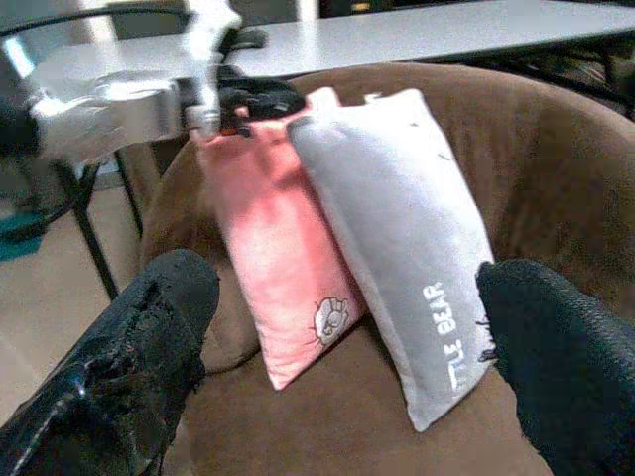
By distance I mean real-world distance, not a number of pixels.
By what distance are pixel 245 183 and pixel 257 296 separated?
14.5cm

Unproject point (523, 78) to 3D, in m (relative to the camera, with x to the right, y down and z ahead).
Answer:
(0.364, -0.281, 0.716)

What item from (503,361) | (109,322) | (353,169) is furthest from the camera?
(353,169)

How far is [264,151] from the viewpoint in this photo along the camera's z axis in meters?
0.510

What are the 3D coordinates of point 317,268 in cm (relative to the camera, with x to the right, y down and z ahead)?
(-0.1, 4.4, 55.5)

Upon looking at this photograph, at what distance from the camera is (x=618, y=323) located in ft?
0.228

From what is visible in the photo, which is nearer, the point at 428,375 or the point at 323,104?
the point at 428,375

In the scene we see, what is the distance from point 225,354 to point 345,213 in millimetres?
288

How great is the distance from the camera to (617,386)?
0.062 m

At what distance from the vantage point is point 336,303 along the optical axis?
586 millimetres

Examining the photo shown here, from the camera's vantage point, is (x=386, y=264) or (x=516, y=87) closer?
(x=386, y=264)

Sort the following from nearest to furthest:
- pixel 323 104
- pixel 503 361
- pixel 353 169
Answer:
1. pixel 503 361
2. pixel 353 169
3. pixel 323 104

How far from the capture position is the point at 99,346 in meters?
0.063

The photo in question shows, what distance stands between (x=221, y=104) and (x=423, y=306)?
325mm

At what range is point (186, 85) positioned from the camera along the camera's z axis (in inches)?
15.33

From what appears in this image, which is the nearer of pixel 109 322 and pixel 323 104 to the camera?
pixel 109 322

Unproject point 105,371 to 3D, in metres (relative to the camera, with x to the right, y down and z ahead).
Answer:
(-0.033, 0.021, 0.062)

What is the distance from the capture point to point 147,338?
0.228 ft

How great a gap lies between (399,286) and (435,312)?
5.4 centimetres

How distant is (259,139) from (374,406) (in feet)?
1.232

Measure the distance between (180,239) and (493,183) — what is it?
1.761 ft

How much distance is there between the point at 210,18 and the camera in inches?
16.19

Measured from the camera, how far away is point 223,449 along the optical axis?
513 mm
